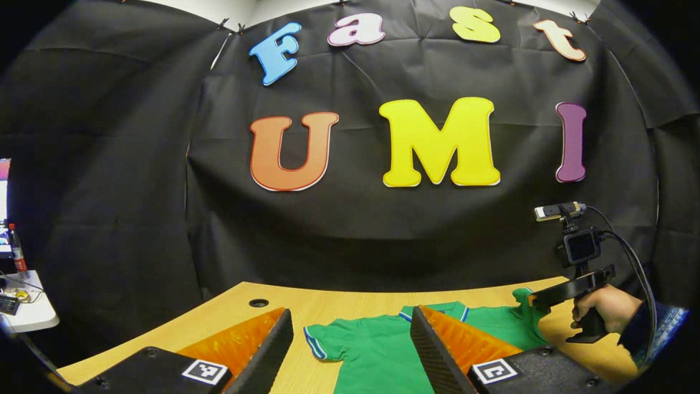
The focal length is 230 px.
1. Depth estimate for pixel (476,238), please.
0.553 m.
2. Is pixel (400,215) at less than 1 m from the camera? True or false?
True.
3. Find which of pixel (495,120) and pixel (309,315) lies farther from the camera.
Pixel (495,120).
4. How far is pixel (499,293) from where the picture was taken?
0.475 m.
